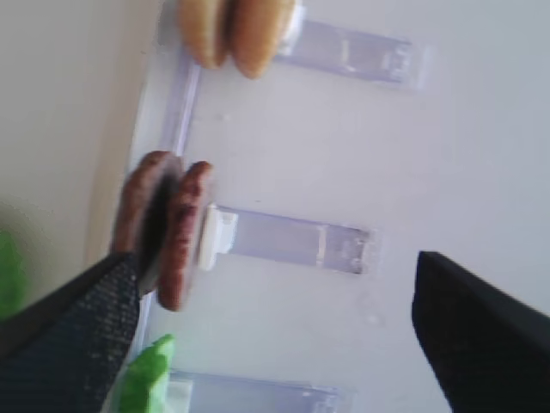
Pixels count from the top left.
Q: How long would a straight line from the surface at (57, 192) to the surface at (114, 293) be?
(A) 9 cm
(B) 15 cm
(C) 6 cm
(D) 24 cm
A: (D)
Q: The surface at (57, 192) is less than 20 cm from camera, true?
(A) No
(B) Yes
A: (A)
Q: Is the camera more than 40 cm away from the surface at (371, 116)?
(A) No
(B) Yes
A: (A)
Q: Estimate the true distance between the surface at (70, 237) and the surface at (197, 39).
(A) 8 cm
(B) 38 cm
(C) 18 cm
(D) 4 cm
A: (C)
Q: How much extra distance from the camera does the surface at (70, 237) have compared with the surface at (114, 293)?
(A) 11 cm
(B) 40 cm
(C) 21 cm
A: (C)
Q: Is the gap between the camera and the surface at (197, 39) smaller than 50 cm?
(A) No
(B) Yes
A: (B)
Q: Estimate depth: the surface at (432, 335).
(A) 7 cm
(B) 5 cm
(C) 11 cm
A: (C)
Q: How far into the scene is the surface at (308, 375), counting from the camera?
(A) 64 cm
(B) 17 cm
(C) 33 cm
A: (C)
